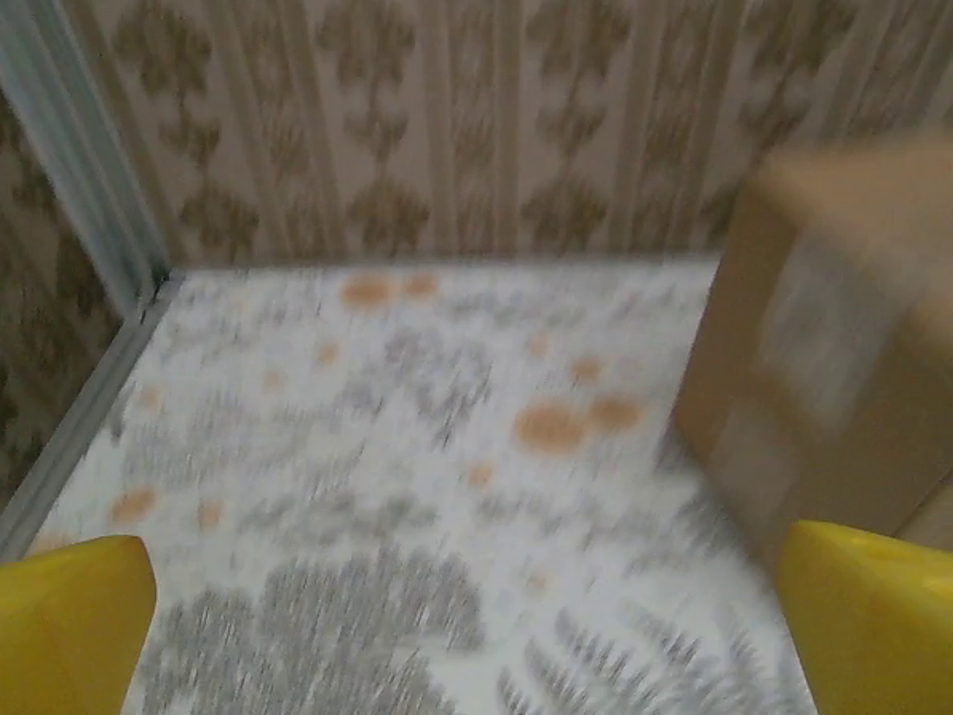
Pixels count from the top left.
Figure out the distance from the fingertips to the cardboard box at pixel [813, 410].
I'd put it at 19.9 cm.
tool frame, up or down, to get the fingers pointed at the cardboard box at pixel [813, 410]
Move the gripper down.
